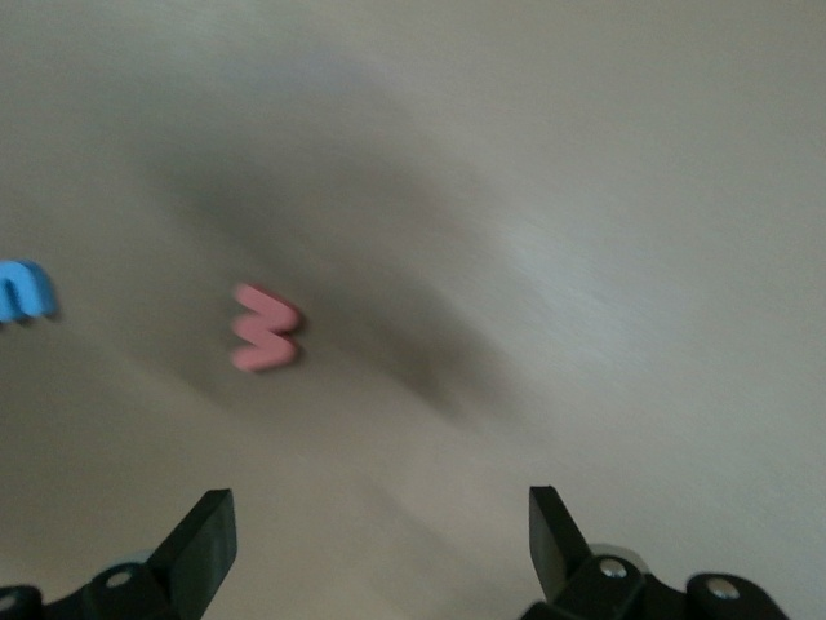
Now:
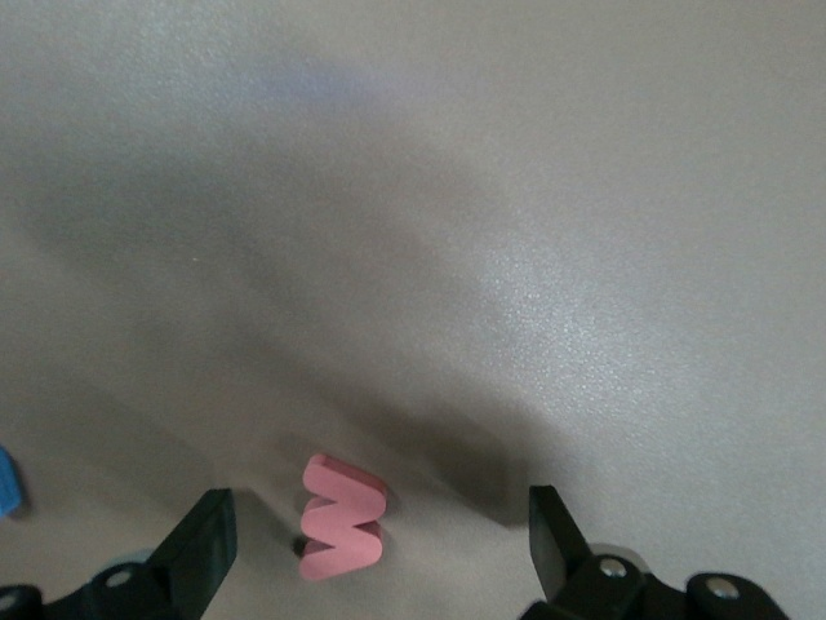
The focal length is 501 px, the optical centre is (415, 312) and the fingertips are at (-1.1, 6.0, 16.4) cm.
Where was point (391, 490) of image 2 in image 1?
[305, 315]
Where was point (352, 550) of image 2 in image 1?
[269, 348]
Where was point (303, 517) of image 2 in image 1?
[233, 320]
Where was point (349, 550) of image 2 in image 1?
[266, 348]
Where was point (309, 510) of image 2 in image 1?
[237, 316]
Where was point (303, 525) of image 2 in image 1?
[235, 327]
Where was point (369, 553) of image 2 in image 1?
[282, 352]
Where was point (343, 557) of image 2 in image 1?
[262, 352]
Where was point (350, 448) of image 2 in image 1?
[278, 285]
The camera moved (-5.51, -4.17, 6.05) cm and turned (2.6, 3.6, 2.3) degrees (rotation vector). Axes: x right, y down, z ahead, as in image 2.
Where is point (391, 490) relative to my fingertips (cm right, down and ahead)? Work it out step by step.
In image 1: (305, 315)
Lens distortion: small
Corrected for the turn = (305, 315) rotated by (-2.6, -3.6, -2.3) degrees = (272, 343)
Shift in y = 343 - 490 = -147 px
Pixels from centre = 343 - 312 = 31 px
Depth = (focal length × move down - pixels from centre × move ahead) / shift = (501 × (-4.17) - 31 × 6.05) / (-147) = (-2089.17 - 187.55) / (-147) = -2276.72 / (-147) = 15.5 cm
Right of the camera = (x - centre x) × depth / focal length = (391 - 415) × 15.5 / 501 = -0.7 cm
Down from the camera = (y - centre y) × depth / focal length = (490 - 312) × 15.5 / 501 = 5.5 cm
Offset = (right, down, depth) - fingertips = (-0.7, 5.5, 15.5) - (-1.1, 6.0, 16.4) = (0.4, -0.5, -0.9) cm
Between the fingers? yes
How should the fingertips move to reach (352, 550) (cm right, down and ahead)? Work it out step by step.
In image 1: (269, 348)
Lens distortion: small
Corrected for the turn = (269, 348) rotated by (-2.6, -3.6, -2.3) degrees = (235, 379)
Shift in y = 379 - 550 = -171 px
Pixels from centre = 379 - 312 = 67 px
Depth = (focal length × move down - pixels from centre × move ahead) / shift = (501 × (-4.17) - 67 × 6.05) / (-171) = (-2089.17 - 405.35) / (-171) = -2494.52 / (-171) = 14.6 cm
Right of the camera = (x - centre x) × depth / focal length = (352 - 415) × 14.6 / 501 = -1.8 cm
Down from the camera = (y - centre y) × depth / focal length = (550 - 312) × 14.6 / 501 = 6.9 cm
Offset = (right, down, depth) - fingertips = (-1.8, 6.9, 14.6) - (-1.1, 6.0, 16.4) = (-0.7, 0.9, -1.8) cm
Between the fingers? yes
